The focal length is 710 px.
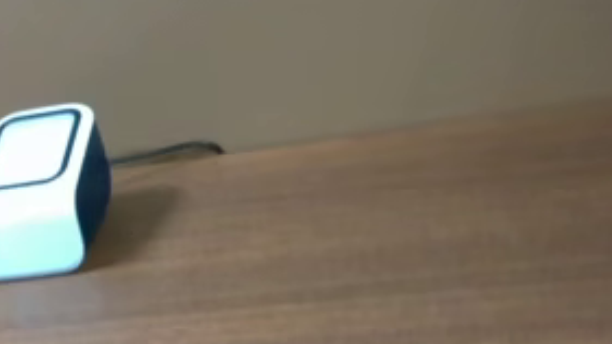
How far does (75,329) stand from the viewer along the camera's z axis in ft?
1.433

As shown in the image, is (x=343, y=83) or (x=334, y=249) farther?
(x=343, y=83)

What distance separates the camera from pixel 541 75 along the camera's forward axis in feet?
1.970

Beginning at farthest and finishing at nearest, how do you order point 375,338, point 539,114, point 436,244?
point 539,114, point 436,244, point 375,338

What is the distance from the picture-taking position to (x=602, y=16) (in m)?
0.575

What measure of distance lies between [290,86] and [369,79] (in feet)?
0.221

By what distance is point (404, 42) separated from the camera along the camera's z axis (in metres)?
0.590

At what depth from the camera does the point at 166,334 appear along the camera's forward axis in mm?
419

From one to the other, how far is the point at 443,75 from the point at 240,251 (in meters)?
0.241

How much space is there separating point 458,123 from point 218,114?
0.208 metres

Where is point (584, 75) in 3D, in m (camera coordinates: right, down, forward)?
(0.234, -0.082, 0.600)

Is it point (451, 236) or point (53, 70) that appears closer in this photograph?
point (451, 236)

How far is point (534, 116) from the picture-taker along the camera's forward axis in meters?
0.597

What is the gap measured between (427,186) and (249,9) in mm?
206

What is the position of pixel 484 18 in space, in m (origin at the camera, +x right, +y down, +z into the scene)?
(0.145, -0.125, 0.578)

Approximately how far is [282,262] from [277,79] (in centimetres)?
19.9

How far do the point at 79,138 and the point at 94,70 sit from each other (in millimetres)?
109

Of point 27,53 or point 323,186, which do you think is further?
point 27,53

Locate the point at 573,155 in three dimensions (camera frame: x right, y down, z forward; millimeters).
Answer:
(196, -12, 524)

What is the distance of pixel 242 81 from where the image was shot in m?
0.609

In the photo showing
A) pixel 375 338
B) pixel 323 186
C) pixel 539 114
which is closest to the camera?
pixel 375 338

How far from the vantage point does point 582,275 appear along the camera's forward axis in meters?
0.402

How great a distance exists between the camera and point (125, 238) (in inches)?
20.93
